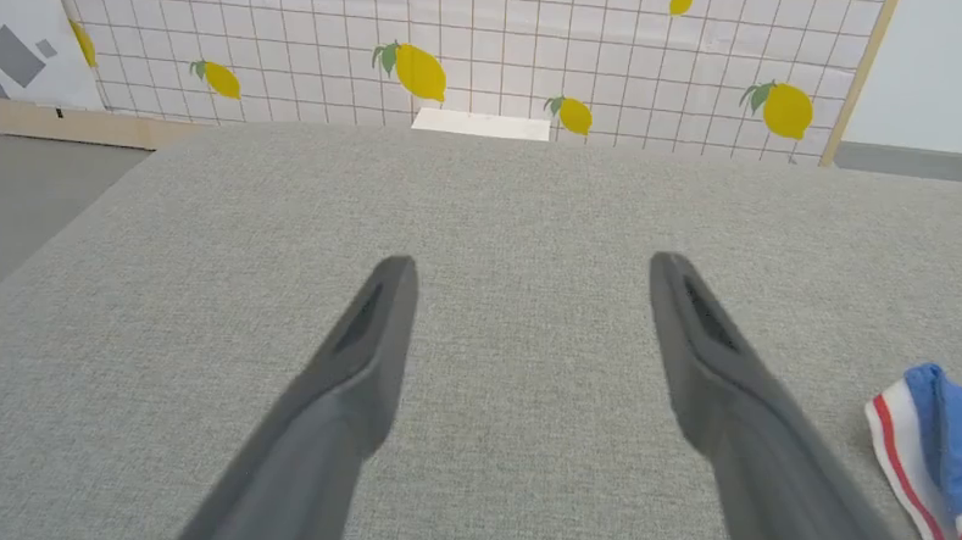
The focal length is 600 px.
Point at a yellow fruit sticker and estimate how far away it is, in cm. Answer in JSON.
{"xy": [398, 55], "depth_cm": 86.3}
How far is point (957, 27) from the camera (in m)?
0.907
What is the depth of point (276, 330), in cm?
27.9
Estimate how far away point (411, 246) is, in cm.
32.9
